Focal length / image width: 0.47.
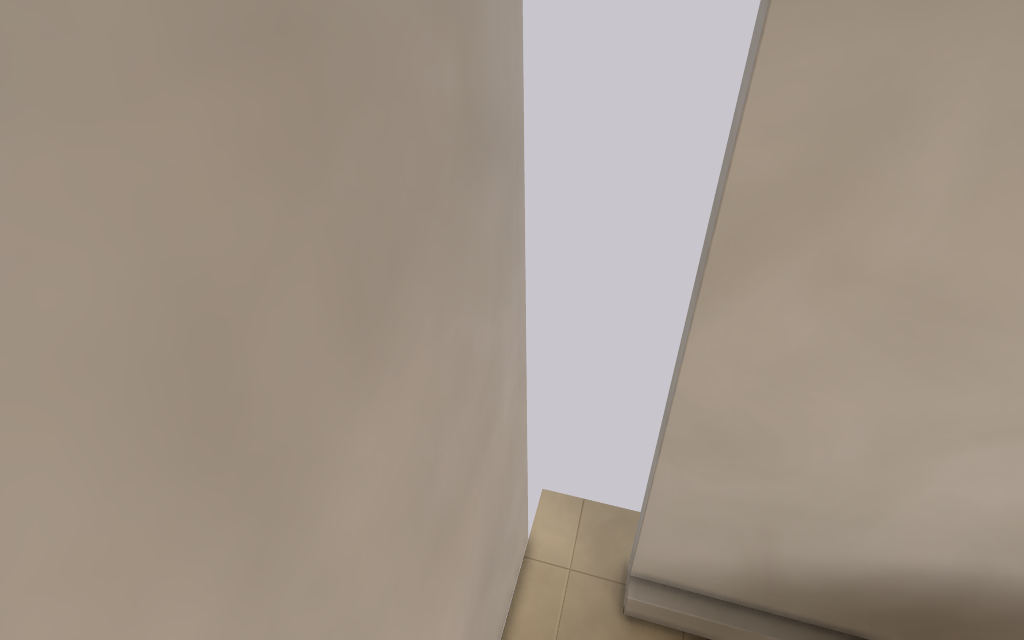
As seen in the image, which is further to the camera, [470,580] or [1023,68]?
[470,580]

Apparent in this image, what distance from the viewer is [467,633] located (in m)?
0.937

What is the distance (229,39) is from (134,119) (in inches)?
2.73

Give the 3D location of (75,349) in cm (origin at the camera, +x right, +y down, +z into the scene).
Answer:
(-17.5, 1.2, 20.1)

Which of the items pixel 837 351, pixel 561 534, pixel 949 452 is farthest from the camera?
pixel 561 534

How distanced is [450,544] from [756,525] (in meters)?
0.705

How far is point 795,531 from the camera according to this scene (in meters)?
1.047

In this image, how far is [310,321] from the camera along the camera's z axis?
34.3 centimetres

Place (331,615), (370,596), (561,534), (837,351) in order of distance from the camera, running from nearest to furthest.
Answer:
(331,615), (370,596), (837,351), (561,534)

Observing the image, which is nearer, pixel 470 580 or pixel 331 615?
pixel 331 615

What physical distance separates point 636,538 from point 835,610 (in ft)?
1.535

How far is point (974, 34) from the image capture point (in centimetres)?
51.6

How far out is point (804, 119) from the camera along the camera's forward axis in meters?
0.603

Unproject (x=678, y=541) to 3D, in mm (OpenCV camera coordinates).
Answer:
(395, 525, 1185)

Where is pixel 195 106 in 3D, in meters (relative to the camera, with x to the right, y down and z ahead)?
(-0.149, -0.100, 0.235)

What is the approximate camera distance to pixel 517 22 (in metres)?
0.672

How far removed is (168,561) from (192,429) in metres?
0.069

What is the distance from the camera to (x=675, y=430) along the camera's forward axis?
972mm

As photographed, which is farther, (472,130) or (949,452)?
(949,452)

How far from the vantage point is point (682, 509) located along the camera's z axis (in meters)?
1.109

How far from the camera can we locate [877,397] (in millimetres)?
801

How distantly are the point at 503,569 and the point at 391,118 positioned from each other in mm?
1102

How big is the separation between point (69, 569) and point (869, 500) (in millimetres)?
1147
